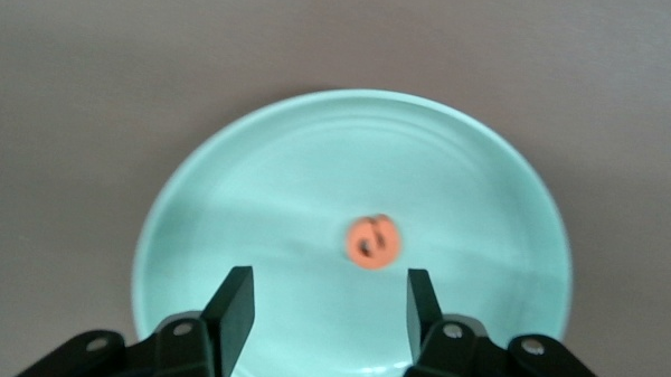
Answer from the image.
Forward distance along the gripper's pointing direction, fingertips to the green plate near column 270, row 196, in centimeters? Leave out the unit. 4.4
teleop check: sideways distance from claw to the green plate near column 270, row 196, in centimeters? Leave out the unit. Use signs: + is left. 3.2
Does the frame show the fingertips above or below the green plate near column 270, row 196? below
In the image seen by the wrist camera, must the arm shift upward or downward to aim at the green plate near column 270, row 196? up
